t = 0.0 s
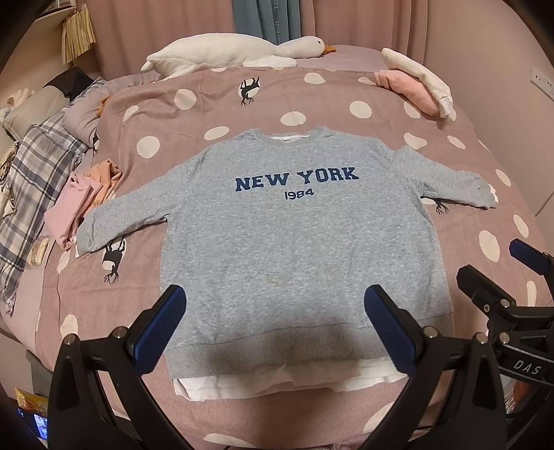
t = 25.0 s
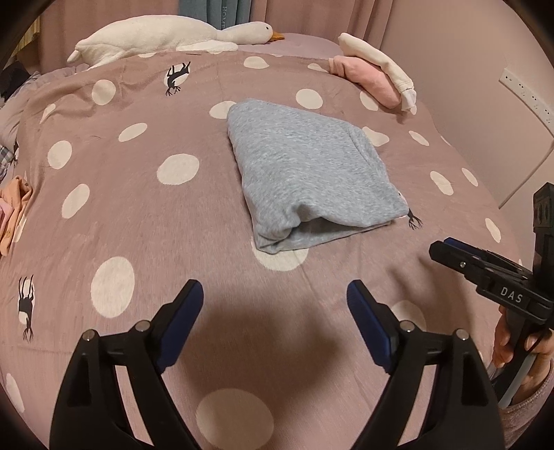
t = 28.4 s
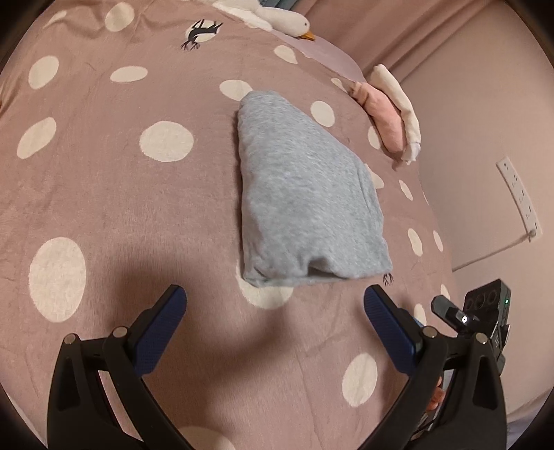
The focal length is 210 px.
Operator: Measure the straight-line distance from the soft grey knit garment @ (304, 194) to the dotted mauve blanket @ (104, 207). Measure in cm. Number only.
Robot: 18.1
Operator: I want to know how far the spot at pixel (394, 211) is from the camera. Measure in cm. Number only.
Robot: 41.7
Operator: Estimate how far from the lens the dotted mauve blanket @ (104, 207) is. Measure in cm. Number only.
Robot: 14.2
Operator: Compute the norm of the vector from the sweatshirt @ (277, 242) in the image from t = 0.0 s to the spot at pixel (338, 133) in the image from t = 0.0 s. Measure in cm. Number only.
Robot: 31.2
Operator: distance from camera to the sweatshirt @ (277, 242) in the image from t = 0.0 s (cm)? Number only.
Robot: 29.4
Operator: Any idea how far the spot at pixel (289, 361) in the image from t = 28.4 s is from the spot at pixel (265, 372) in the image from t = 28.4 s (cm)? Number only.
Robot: 2.7
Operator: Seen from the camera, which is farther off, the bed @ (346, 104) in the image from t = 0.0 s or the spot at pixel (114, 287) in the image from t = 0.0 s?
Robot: bed @ (346, 104) in the image from t = 0.0 s
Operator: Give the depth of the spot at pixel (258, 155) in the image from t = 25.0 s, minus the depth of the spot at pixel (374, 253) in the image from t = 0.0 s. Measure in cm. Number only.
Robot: -5.3
